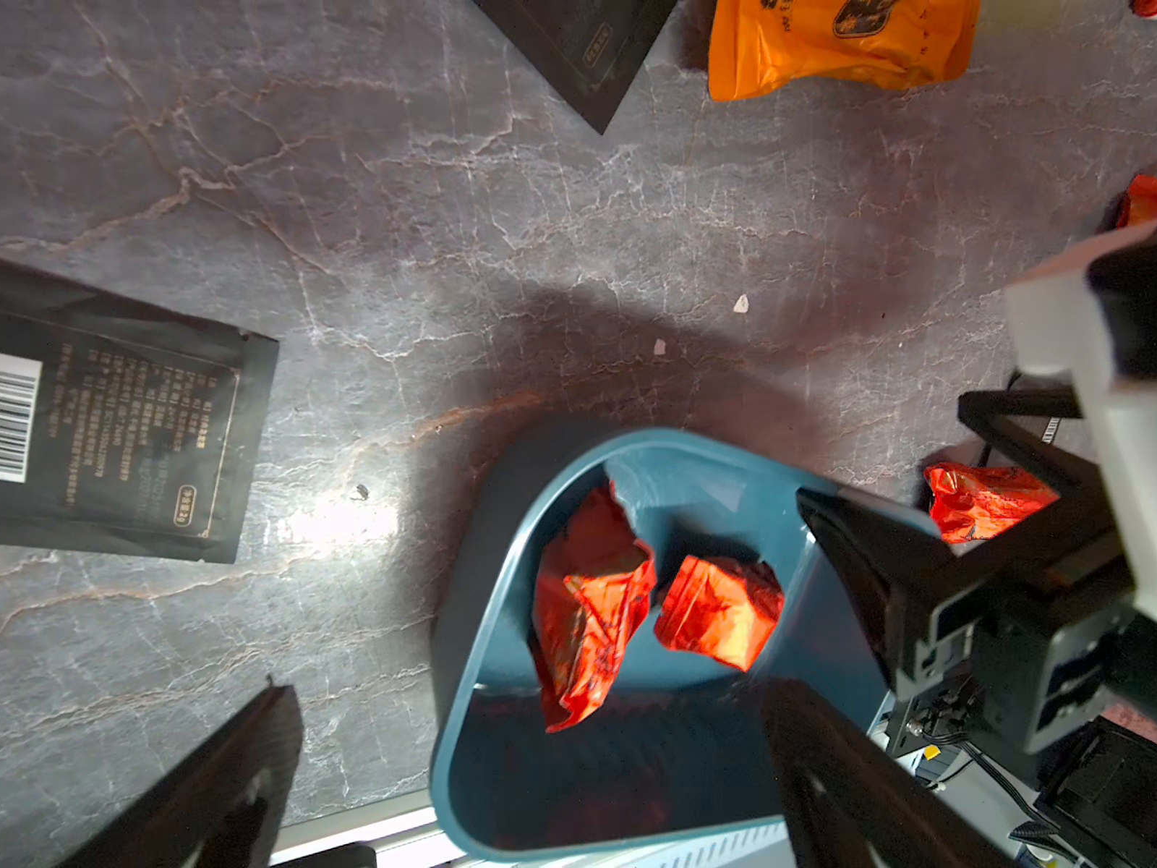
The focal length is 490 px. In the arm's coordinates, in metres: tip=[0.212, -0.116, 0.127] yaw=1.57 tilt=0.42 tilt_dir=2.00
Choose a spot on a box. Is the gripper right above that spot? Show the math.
Box: at (468, 637)
Going straight down, the gripper lands at: (424, 480)
Offset right in the picture ≈ 0.001 m
Offset up in the picture ≈ -0.029 m
Picture right, in the arm's axes = (cos(yaw), sin(yaw)) = (cos(1.57), sin(1.57)) = (0.001, 1.000)
Picture up, in the arm's axes = (-sin(yaw), cos(yaw)) = (-1.000, 0.001)
Move = offset right × picture right + offset up × picture up = 0.001 × (0.001, 1.000) + (-0.029) × (-1.000, 0.001) = (0.029, 0.001) m
Goal = tip + move = (0.212, -0.116) + (0.029, 0.001) = (0.241, -0.115) m
Length of the move = √(0.029² + 0.001²) = 0.029 m
Lined up (within 0.02 m)? 0.029 ≥ 0.02, so no
